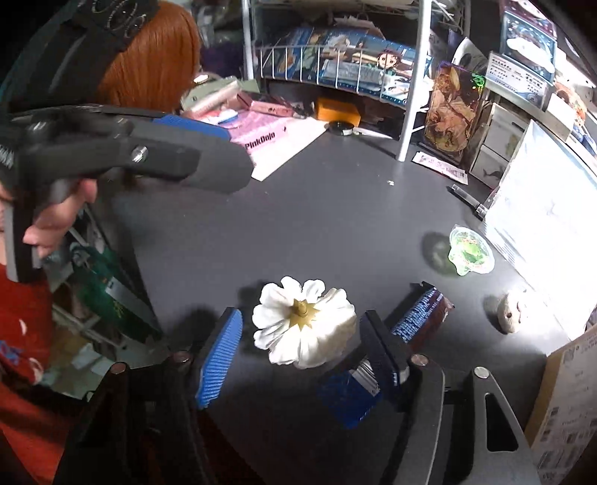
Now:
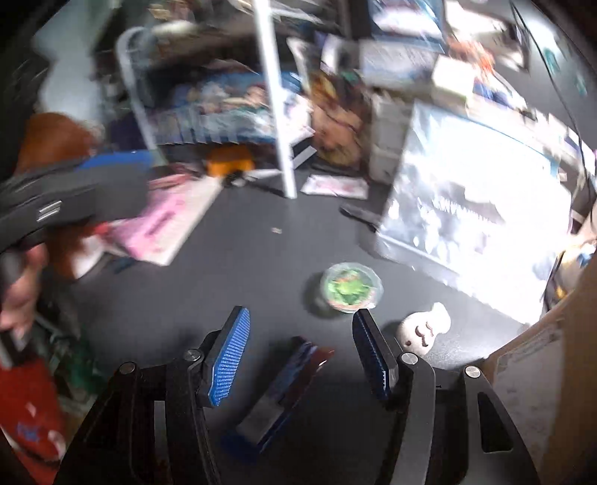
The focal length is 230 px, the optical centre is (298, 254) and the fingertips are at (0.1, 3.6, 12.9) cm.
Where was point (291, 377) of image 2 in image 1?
[421, 319]
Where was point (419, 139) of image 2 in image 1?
[527, 152]
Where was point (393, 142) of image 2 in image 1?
[499, 147]
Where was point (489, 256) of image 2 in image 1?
[563, 261]
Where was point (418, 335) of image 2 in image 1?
[517, 310]
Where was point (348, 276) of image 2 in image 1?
[469, 238]
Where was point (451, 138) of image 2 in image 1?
[552, 161]
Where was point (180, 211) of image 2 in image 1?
[281, 138]
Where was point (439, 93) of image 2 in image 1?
[547, 119]
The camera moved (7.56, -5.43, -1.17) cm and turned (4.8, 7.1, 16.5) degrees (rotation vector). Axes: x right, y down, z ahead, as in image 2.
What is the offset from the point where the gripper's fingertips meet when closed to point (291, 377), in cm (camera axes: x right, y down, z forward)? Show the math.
In image 1: (421, 319)
Lens distortion: too large to triangulate
Estimated depth ~ 14.3 cm
Right of the camera ~ -0.5 cm
Down from the camera ~ 8.5 cm
Offset = (right, down, depth) - fingertips = (-0.5, 8.5, 14.3) - (0.1, 3.6, 12.9) = (-0.6, 4.9, 1.4) cm
Would closing now pinch that exact spot? no
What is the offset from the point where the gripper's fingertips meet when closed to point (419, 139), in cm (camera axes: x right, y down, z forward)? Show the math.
In image 1: (527, 152)
Lens distortion: too large to triangulate
Estimated depth ~ 18.9 cm
Right of the camera ~ 12.3 cm
Down from the camera ~ -11.7 cm
Offset = (right, down, depth) - fingertips = (12.3, -11.7, 18.9) - (0.1, 3.6, 12.9) = (12.2, -15.3, 6.0) cm
Would closing now pinch that exact spot? no
